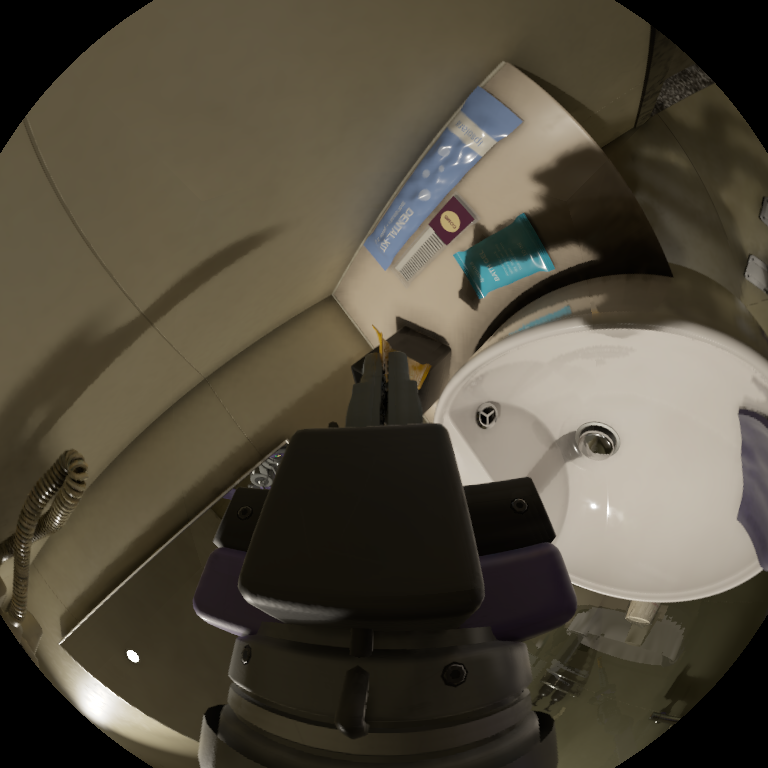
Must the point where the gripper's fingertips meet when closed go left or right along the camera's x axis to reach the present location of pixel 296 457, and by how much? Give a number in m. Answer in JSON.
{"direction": "left", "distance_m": 0.017}

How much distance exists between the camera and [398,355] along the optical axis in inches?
6.14

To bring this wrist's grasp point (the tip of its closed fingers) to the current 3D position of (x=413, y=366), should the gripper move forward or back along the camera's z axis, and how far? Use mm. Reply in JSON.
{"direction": "forward", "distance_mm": 29}

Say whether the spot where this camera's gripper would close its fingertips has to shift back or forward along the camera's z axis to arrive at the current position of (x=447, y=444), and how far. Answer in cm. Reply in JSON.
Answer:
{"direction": "back", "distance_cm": 12.3}

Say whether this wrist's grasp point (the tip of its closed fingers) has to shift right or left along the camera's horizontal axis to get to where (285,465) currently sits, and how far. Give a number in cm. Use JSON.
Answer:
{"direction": "left", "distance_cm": 1.9}

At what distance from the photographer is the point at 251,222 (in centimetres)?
14.5

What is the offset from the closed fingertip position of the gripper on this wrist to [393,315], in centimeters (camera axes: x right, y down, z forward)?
(1.2, -8.4, 20.4)

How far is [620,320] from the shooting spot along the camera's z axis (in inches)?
3.86

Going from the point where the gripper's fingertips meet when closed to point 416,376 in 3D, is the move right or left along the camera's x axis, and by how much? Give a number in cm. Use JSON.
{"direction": "right", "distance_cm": 2.3}

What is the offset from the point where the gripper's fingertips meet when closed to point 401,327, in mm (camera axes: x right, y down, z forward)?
(23, -68, 209)

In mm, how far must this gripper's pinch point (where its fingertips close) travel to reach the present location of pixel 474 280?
144

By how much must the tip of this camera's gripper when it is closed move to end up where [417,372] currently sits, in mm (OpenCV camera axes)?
(24, 4, 34)

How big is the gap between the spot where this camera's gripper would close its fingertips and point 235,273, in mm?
149

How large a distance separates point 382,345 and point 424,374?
0.08m

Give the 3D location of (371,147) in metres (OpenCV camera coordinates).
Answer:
(-0.009, -0.170, 0.142)

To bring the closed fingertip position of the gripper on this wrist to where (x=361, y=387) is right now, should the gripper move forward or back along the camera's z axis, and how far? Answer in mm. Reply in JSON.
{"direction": "back", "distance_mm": 41}

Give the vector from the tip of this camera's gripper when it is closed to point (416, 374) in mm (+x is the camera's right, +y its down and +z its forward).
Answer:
(23, 5, 34)

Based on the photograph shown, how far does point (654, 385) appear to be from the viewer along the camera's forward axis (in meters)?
0.18
